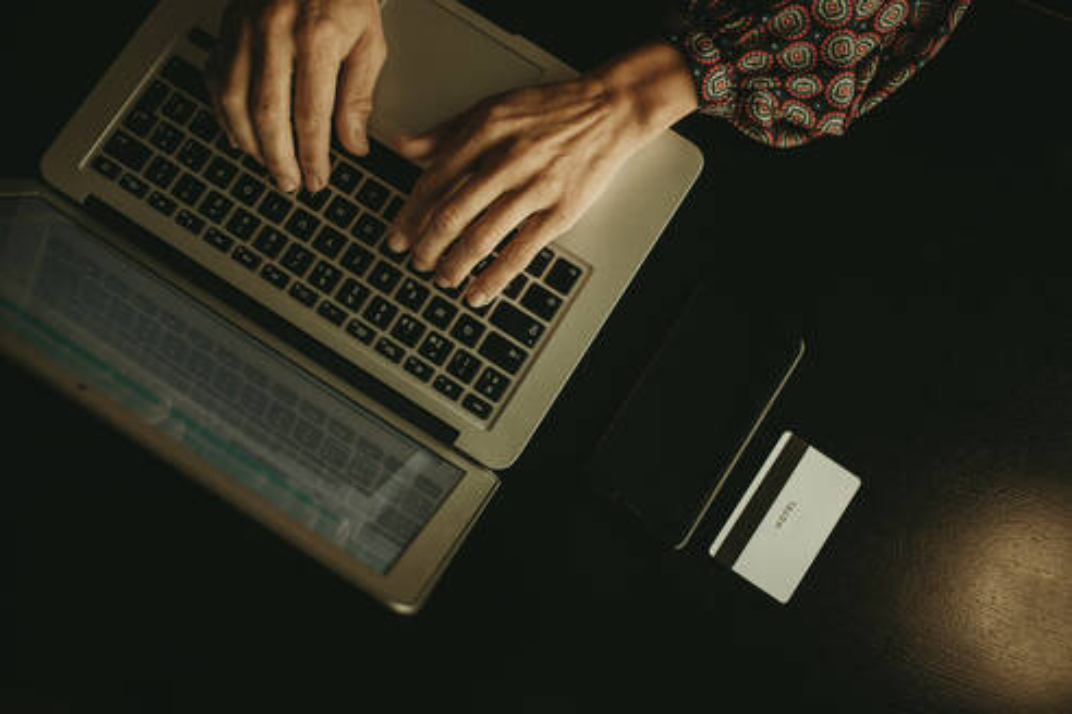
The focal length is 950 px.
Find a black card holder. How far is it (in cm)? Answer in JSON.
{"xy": [700, 416], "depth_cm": 53.9}
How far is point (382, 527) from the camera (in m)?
0.524
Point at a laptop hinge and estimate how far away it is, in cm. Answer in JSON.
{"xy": [271, 321], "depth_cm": 57.2}
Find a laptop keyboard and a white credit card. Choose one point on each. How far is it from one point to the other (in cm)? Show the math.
Laptop keyboard: at (334, 247), depth ≈ 54.7 cm
White credit card: at (785, 516), depth ≈ 54.3 cm
Gap across the image ≈ 30.2 cm
Depth gap = 54.7 - 54.3 = 0.4 cm
Distance = √(gap across the image² + depth gap²) = √(30.2² + 0.4²) = 30.2 cm
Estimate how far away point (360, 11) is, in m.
0.538
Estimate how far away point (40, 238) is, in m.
0.549
